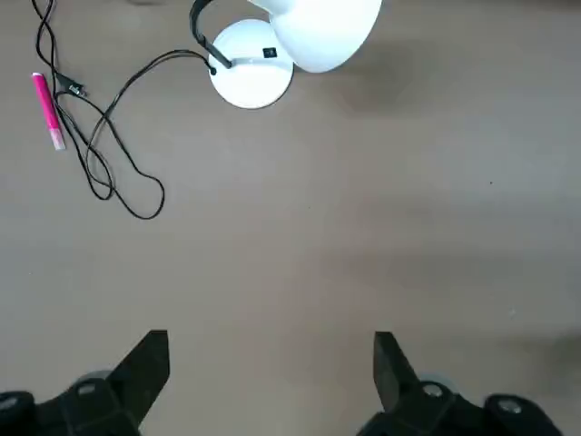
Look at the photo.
The side of the gripper that the white lamp is on is the right.
Relative to where the jaws point in the wrist view, the white lamp is 19.3 cm up.
The along-axis distance from the fingertips to the white lamp works out to 17.0 cm.
